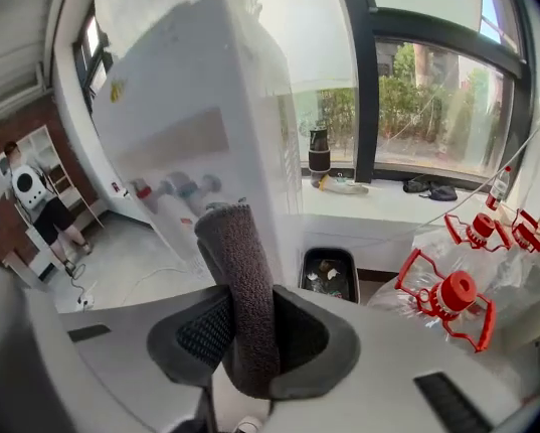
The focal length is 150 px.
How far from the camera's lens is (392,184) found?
1.987 feet

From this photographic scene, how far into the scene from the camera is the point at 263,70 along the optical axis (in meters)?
0.13

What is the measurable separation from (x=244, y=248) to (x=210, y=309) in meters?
0.04

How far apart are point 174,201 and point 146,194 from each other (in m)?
0.06

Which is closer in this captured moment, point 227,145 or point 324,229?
point 227,145

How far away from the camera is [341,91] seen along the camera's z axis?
1.666 feet

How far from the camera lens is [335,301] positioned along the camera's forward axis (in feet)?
0.25

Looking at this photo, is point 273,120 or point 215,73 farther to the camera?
point 273,120

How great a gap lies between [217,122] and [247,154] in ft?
0.14

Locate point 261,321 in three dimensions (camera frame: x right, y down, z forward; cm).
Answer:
(-0.4, 6.8, 8.7)

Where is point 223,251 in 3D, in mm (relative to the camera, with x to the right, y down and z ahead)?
(-29, 22, 91)

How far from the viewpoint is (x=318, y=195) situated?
63.1 centimetres

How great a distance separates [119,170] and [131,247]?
4.801 feet

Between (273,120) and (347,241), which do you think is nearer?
(273,120)

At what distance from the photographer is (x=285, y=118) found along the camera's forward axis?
0.730ft

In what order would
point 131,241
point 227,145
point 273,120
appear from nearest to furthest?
point 227,145 < point 273,120 < point 131,241

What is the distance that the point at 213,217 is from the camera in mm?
93

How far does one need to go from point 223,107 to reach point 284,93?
17.1 cm

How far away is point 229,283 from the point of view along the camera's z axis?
9.0 centimetres

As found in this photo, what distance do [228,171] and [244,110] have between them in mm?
69

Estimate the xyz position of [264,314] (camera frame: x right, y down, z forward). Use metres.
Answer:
(-0.002, 0.063, 0.089)

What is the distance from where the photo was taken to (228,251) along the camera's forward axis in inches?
3.61

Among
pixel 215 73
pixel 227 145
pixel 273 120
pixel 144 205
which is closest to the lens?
pixel 215 73
